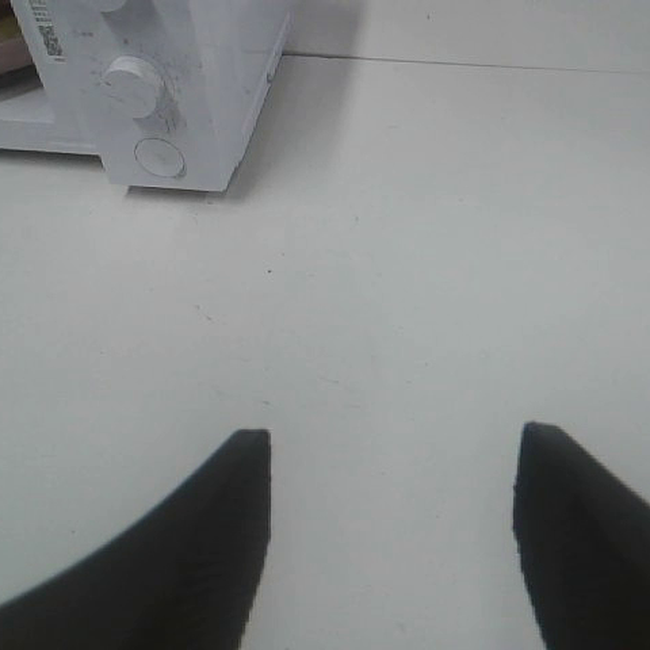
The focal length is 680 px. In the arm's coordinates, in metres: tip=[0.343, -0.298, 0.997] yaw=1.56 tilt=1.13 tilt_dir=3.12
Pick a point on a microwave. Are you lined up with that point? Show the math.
Microwave: at (215, 81)
Going straight down, the gripper lands: below the image
Gap right in the image ≈ -0.114 m
Gap up in the image ≈ 0.378 m
Image right, in the arm's axes = (cos(yaw), sin(yaw)) = (cos(1.56), sin(1.56)) = (0.011, 1.000)
Image up, in the arm's axes = (-sin(yaw), cos(yaw)) = (-1.000, 0.011)
Move = gap right * image right + gap up * image up = -0.114 * (0.011, 1.000) + 0.378 * (-1.000, 0.011) = (-0.379, -0.110) m
Goal = tip + move = (0.343, -0.298) + (-0.379, -0.110) = (-0.036, -0.408) m
Length of the move = sqrt((-0.379)^2 + (-0.110)^2) = 0.395 m
Lined up (within 0.02 m)? 0.395 >= 0.02, so no
